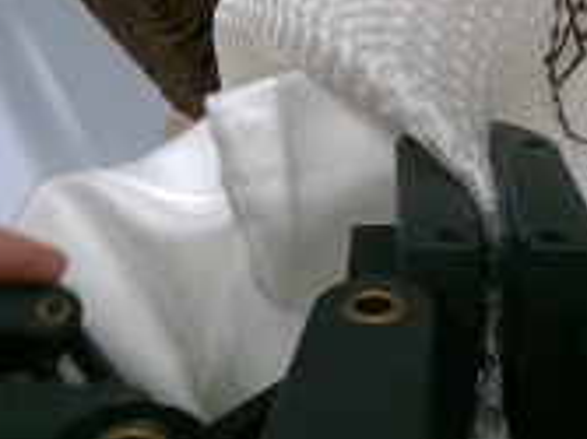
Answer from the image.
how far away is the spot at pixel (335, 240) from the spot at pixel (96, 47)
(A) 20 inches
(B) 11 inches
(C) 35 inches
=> (B) 11 inches
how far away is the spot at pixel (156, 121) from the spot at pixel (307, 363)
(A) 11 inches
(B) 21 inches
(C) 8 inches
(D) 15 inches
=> (A) 11 inches
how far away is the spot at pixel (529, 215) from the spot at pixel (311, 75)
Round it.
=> 2 inches
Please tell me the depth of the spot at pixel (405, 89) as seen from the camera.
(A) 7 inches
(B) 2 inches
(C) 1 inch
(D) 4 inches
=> (D) 4 inches
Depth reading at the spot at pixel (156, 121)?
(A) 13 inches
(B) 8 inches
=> (A) 13 inches
